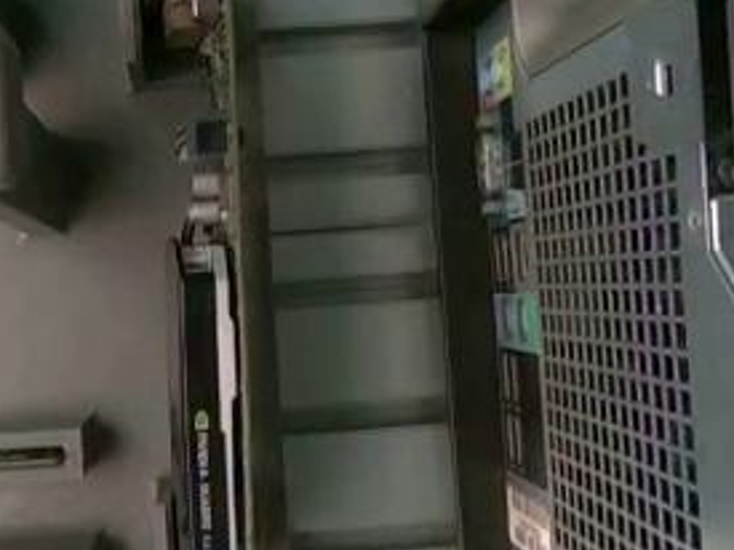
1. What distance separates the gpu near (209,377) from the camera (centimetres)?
Roughly 24.6 centimetres from the viewpoint.
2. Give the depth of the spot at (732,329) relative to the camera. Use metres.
Close to 0.181 metres.
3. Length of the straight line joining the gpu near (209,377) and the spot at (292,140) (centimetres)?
Approximately 10.9 centimetres.
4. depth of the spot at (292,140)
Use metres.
It's roughly 0.331 metres from the lens.
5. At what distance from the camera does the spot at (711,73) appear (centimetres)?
Approximately 18.9 centimetres.
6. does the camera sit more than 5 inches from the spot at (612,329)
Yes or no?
yes
